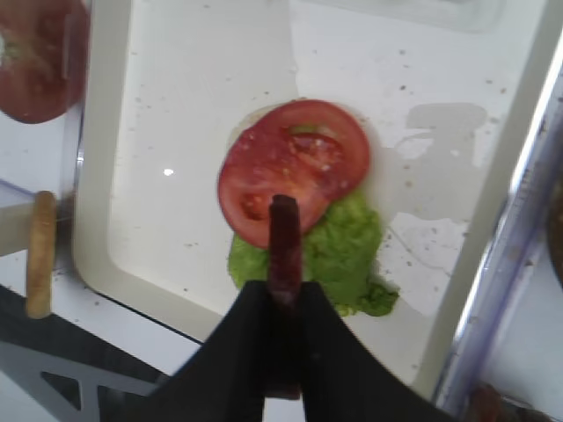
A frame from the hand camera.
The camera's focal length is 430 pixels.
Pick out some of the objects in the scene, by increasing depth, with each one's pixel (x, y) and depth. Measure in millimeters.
1. red tomato slice: [313, 153]; 231 mm
2. green lettuce leaf: [339, 251]; 234 mm
3. clear plastic container: [500, 343]; 236 mm
4. wooden handle: [40, 254]; 262 mm
5. clear plastic container: [44, 45]; 269 mm
6. red tomato slice: [43, 58]; 270 mm
7. white plastic tray: [170, 83]; 279 mm

